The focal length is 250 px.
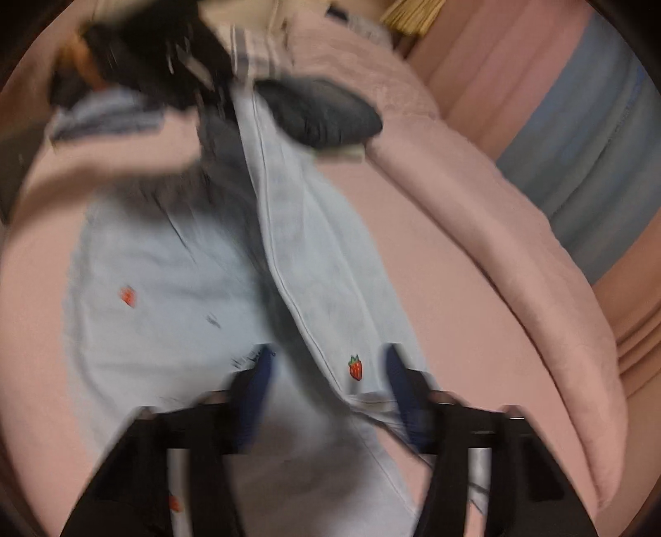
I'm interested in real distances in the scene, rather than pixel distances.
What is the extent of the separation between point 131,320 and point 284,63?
669mm

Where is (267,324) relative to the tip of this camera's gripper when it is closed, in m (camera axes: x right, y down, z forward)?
(-0.049, 0.000, 0.070)

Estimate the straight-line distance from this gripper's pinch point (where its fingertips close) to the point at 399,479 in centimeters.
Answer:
13.1

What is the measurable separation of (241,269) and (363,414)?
6.28 inches

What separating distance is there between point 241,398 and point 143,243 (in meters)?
0.200

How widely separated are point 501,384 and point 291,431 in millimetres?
261

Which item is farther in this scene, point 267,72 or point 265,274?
point 267,72

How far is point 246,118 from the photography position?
0.147 m

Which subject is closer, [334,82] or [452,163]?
[334,82]

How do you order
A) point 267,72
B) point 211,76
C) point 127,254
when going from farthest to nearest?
1. point 267,72
2. point 127,254
3. point 211,76

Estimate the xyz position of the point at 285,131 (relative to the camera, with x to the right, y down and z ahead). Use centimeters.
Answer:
(-6.9, -23.9, 36.3)

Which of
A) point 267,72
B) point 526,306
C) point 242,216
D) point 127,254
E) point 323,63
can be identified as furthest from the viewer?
point 323,63

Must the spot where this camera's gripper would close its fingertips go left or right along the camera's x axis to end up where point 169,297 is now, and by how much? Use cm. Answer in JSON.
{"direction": "left", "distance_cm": 12.7}

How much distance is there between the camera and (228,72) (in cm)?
14.4

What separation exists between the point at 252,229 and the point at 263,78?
32.3 cm

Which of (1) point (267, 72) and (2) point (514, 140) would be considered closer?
(1) point (267, 72)

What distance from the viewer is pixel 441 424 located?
64 mm

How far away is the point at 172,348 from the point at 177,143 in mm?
303

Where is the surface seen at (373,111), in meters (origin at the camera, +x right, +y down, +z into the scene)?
(0.090, -0.328, 0.421)

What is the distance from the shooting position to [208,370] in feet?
0.517

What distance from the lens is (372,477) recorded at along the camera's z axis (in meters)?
0.146

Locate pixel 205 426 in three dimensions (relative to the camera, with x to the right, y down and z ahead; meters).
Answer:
(-0.036, 0.044, 0.061)

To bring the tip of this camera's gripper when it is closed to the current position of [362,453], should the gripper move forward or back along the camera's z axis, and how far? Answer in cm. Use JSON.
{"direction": "forward", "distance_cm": 2.9}

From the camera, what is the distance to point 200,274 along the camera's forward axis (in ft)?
0.653

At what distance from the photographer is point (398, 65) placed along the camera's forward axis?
0.724 m

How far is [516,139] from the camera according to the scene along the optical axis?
80.0 centimetres

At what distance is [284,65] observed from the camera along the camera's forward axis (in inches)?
18.84
